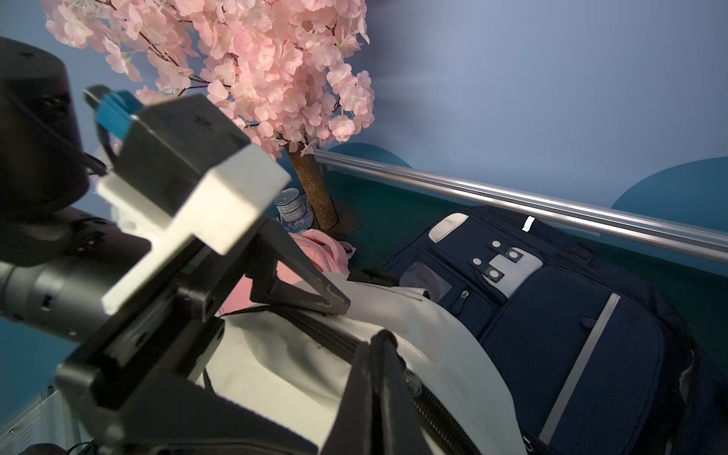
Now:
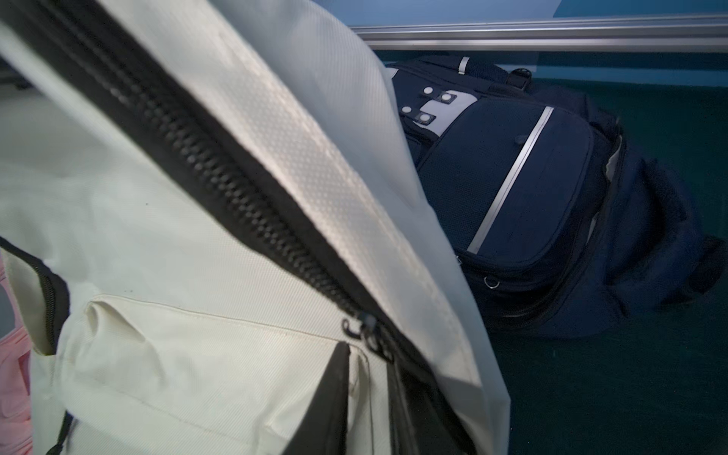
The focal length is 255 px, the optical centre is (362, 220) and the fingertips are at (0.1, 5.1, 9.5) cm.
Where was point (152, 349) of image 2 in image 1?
out of view
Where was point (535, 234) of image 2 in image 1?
[608, 442]
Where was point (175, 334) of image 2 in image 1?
out of view
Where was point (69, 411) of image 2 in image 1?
out of view
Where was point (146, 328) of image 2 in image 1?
out of view
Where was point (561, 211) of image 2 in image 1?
[634, 423]
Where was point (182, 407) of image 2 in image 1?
out of view
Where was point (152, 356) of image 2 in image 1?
out of view
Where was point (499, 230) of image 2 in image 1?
[568, 425]
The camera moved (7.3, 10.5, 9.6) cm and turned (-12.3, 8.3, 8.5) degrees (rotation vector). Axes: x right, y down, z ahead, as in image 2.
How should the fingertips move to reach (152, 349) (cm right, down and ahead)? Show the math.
In image 1: out of view, so can't triangulate
Depth by eye: about 17.4 cm
Right of the camera: about -14.4 cm
Down from the camera: about 8.3 cm
Offset = (right, down, depth) - fingertips = (-14.4, 8.3, 17.4) - (0.1, 5.1, 9.5) = (-14.5, 3.2, 7.9) cm
Would closing now pinch that exact spot? no
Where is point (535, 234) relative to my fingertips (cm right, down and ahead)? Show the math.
In image 1: (608, 442)
Lens distortion: small, but non-square pixels can throw off triangulation
Depth by eye: about 25.5 cm
Right of the camera = (x - centre x) * depth / focal length = (535 - 362) * 25.5 / 255 = 17.3 cm
Down from the camera = (y - centre y) * depth / focal length = (234 - 220) * 25.5 / 255 = 1.4 cm
Offset = (right, down, depth) - fingertips = (17.3, 1.4, 25.5) - (0.1, 5.1, 9.5) = (17.2, -3.7, 16.0) cm
Would closing now pinch that exact spot? no
